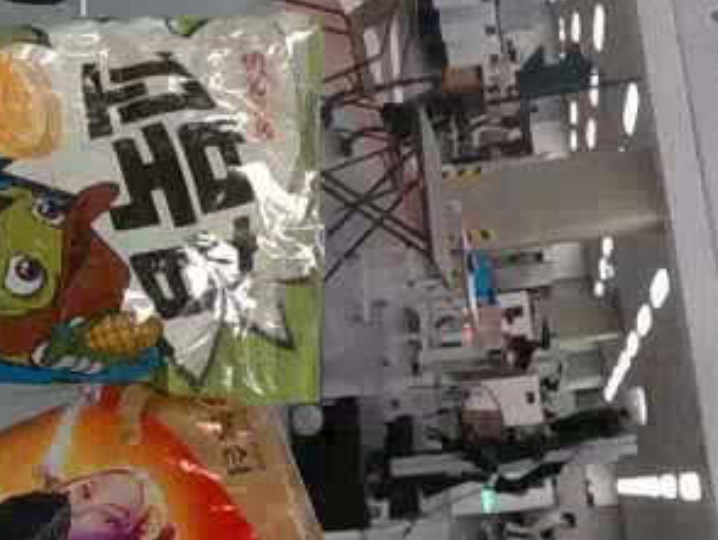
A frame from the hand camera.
Q1. Need depth of point column 79, row 52 from the camera. Measure in feet.
A1. 1.2

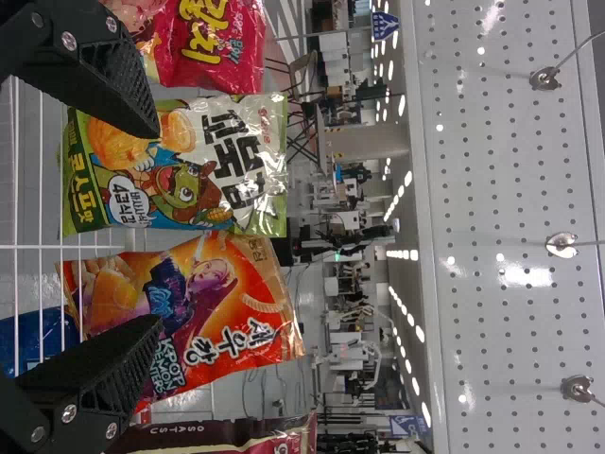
Q2. Need depth of point column 429, row 254 from the camera. Measure in feet.
A2. 1.3

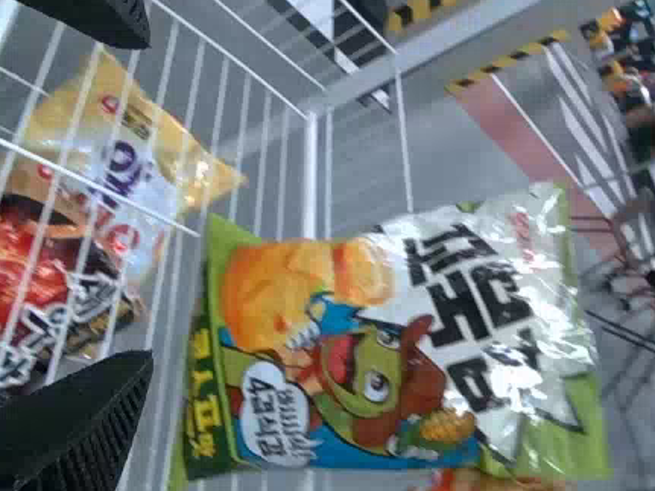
Q3. Need depth of point column 193, row 406 from the camera. Measure in feet.
A3. 1.1

